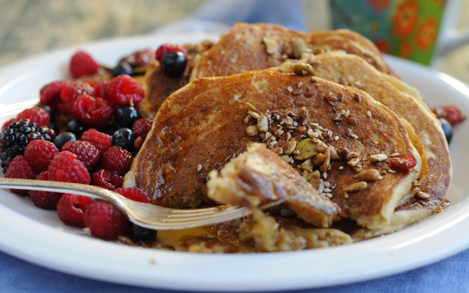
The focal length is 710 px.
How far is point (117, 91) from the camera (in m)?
0.339
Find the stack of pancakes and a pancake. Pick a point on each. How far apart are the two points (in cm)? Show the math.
Stack of pancakes: at (291, 140), depth ≈ 28.0 cm
Pancake: at (225, 136), depth ≈ 29.0 cm
Offset in the image plane ≈ 2.6 cm
Depth offset = 29.0 − 28.0 = 1.0 cm
Straight-line distance = √(offset in the image plane² + depth offset²) = √(2.6² + 1.0²) = 2.8 cm
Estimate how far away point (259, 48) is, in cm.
34.6
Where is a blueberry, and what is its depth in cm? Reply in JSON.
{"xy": [141, 234], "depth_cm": 26.4}
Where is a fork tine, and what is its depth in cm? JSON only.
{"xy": [209, 216], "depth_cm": 25.5}
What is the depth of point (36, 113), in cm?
33.5
